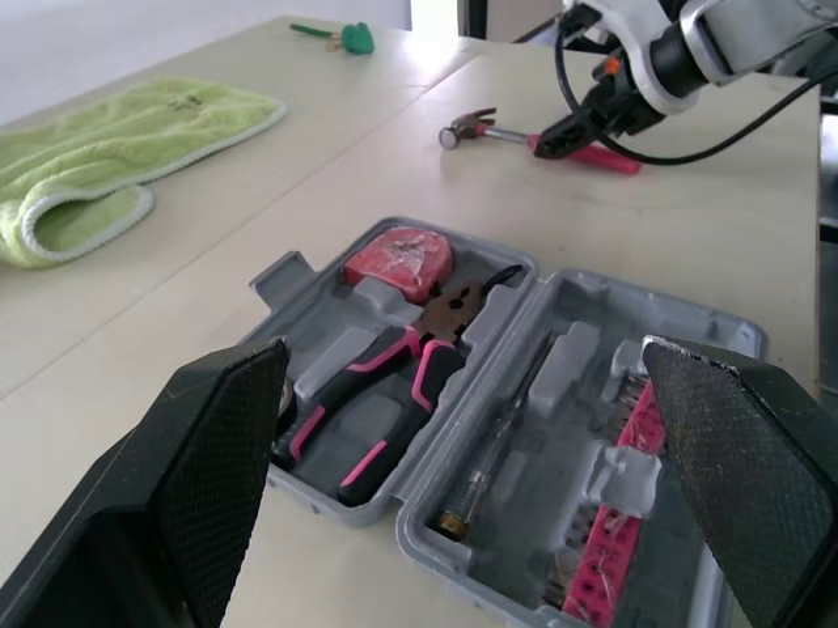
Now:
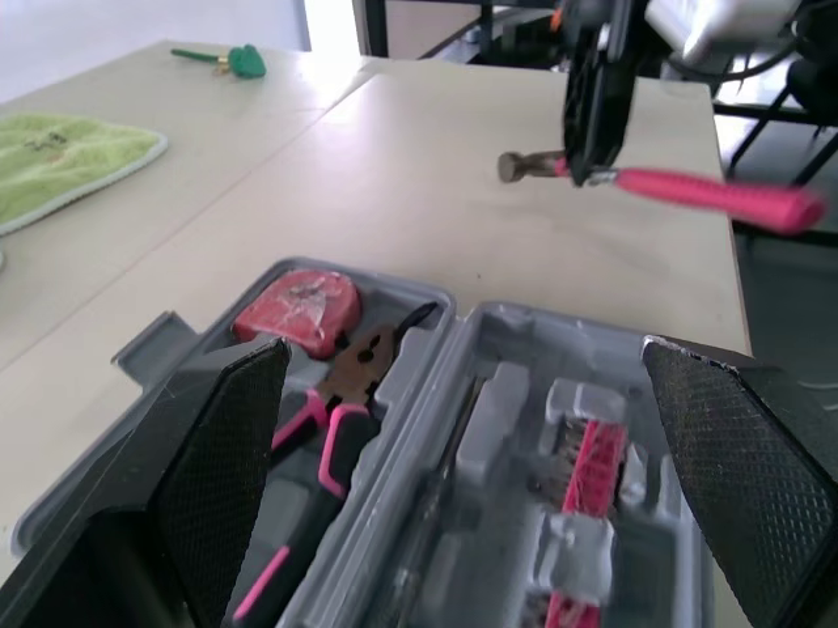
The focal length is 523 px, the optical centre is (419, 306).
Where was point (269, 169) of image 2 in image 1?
[375, 138]
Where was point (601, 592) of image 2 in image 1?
[644, 508]
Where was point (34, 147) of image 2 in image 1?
[175, 107]
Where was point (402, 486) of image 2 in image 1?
[481, 407]
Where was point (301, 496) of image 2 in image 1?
[396, 408]
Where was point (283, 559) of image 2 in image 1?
[381, 449]
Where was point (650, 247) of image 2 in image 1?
[730, 236]
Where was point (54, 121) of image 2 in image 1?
[191, 85]
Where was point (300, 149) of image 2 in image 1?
[403, 122]
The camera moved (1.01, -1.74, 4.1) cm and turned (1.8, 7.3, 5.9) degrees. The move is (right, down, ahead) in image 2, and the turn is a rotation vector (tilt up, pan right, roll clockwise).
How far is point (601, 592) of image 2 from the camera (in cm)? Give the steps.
In image 1: (644, 508)
Lens distortion: small
With the camera's turn undone = (644, 508) rotated by (-1.8, -7.3, -5.9) degrees = (590, 497)
Shift in y = 497 - 592 = -95 px
Pixels from centre = 497 - 306 = 191 px
Depth = (focal length * move down - pixels from centre * move ahead) / shift = (523 * (-1.74) - 191 * 4.1) / (-95) = (-910.02 - 783.1) / (-95) = -1693.12 / (-95) = 17.8 cm
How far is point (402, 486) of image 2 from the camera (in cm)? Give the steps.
In image 1: (481, 407)
Lens distortion: small
With the camera's turn undone = (481, 407) rotated by (-1.8, -7.3, -5.9) degrees = (425, 420)
Shift in y = 420 - 486 = -66 px
Pixels from centre = 420 - 306 = 114 px
Depth = (focal length * move down - pixels from centre * move ahead) / shift = (523 * (-1.74) - 114 * 4.1) / (-66) = (-910.02 - 467.4) / (-66) = -1377.42 / (-66) = 20.9 cm
